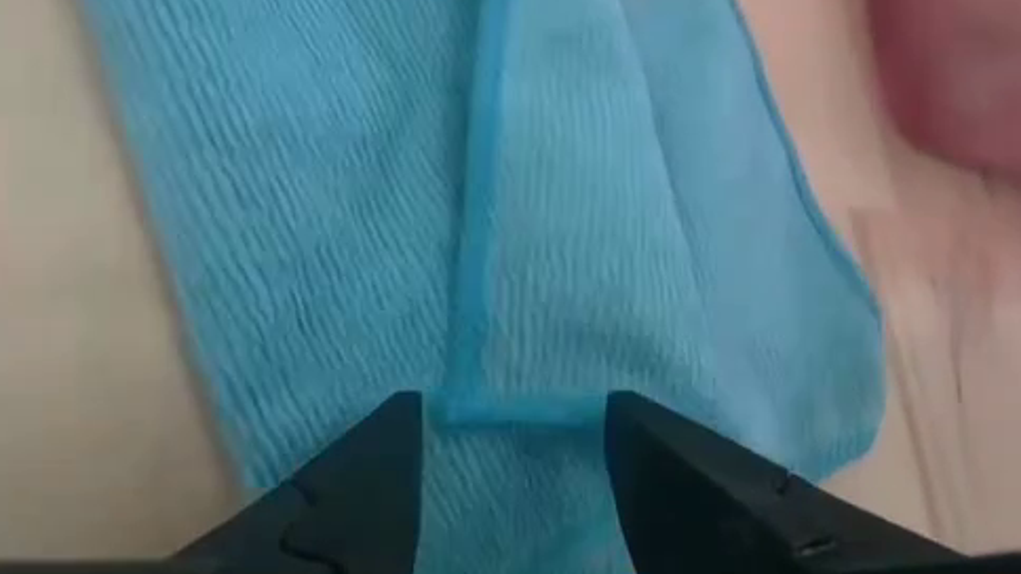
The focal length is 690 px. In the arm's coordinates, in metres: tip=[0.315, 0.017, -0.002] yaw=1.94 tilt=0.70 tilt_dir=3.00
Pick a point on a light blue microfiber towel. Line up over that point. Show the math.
Light blue microfiber towel: pixel (486, 218)
Spot straight below the gripper: (488, 417)
Gap right in the picture ≈ 0.001 m
Gap up in the picture ≈ 0.037 m
Picture right, in the arm's axes = (cos(yaw), sin(yaw)) = (cos(1.94), sin(1.94)) = (-0.361, 0.933)
Picture up, in the arm's axes = (-sin(yaw), cos(yaw)) = (-0.933, -0.361)
Move = gap right · picture right + gap up · picture up = 0.001 · (-0.361, 0.933) + 0.037 · (-0.933, -0.361) = (-0.035, -0.012) m
New position = tip + move = (0.315, 0.017) + (-0.035, -0.012) = (0.280, 0.005) m
Length of the move = √((-0.035)² + (-0.012)²) = 0.037 m
Lined up before moving (within 0.02 m)? 0.037 ≥ 0.02, so no
